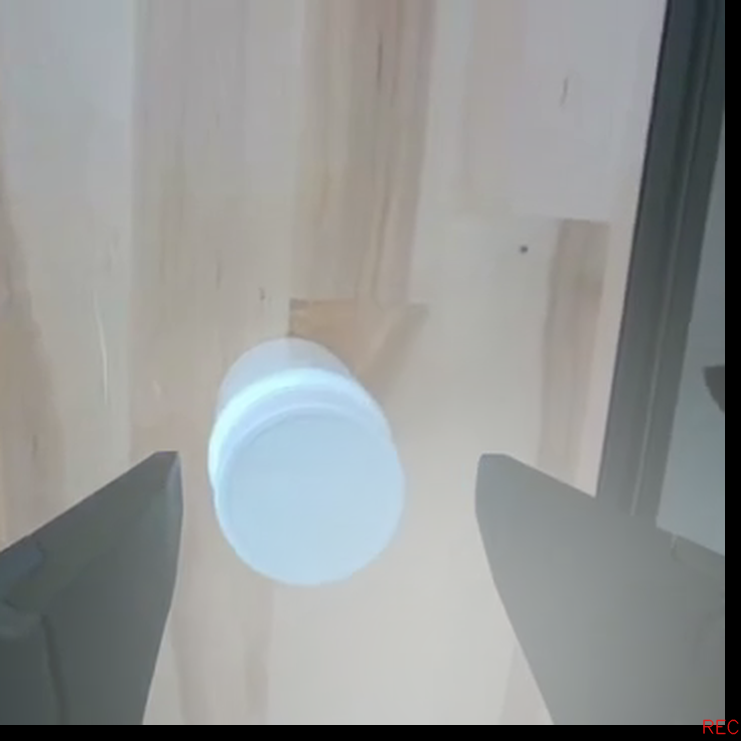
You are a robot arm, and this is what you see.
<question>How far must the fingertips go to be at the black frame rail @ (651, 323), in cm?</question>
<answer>About 13.3 centimeters.</answer>
